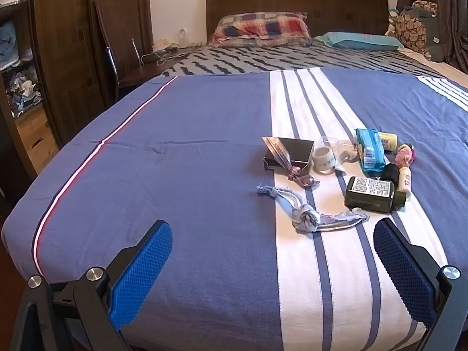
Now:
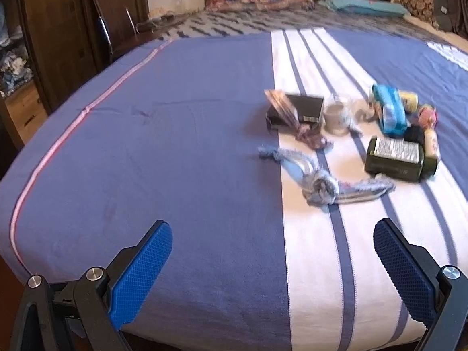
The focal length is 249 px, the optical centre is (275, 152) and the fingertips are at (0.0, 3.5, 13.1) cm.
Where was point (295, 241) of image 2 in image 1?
[286, 260]
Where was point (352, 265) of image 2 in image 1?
[330, 279]
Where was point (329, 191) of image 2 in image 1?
[312, 221]
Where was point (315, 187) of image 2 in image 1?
[302, 218]
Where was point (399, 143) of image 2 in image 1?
[374, 181]
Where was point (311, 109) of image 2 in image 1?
[302, 153]
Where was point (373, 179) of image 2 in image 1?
[350, 212]
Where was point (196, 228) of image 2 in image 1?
[206, 249]
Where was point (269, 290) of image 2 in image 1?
[264, 296]
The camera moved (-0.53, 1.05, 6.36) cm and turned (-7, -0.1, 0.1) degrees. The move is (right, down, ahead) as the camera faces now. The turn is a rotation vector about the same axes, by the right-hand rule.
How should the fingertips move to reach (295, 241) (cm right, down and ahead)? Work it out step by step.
In image 1: (286, 260)
Lens distortion: too large to triangulate
Depth by eye ≈ 20.2 cm
Right of the camera ≈ 1.7 cm
Down from the camera ≈ 7.6 cm
Offset = (right, down, depth) - fingertips = (1.7, 7.6, 20.2) - (0.0, 3.5, 13.1) = (1.7, 4.1, 7.1) cm
Between the fingers? no
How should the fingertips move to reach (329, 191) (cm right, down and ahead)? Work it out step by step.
In image 1: (312, 221)
Lens distortion: small
Without the rotation = (312, 221) rotated by (7, 0.1, -0.1) degrees = (312, 189)
Disparity in x = 312 - 329 = -17 px
Pixels from centre = 312 - 275 = 37 px
Depth = (focal length · move right - pixels from centre · move ahead) / disparity = (249 · (-0.53) - 37 · 6.36) / (-17) = (-131.97 - 235.32) / (-17) = -367.29 / (-17) = 21.6 cm
Right of the camera = (x - centre x) · depth / focal length = (329 - 275) · 21.6 / 249 = 4.7 cm
Down from the camera = (y - centre y) · depth / focal length = (191 - 152) · 21.6 / 249 = 3.4 cm
Offset = (right, down, depth) - fingertips = (4.7, 3.4, 21.6) - (0.0, 3.5, 13.1) = (4.7, -0.1, 8.5) cm
Between the fingers? no
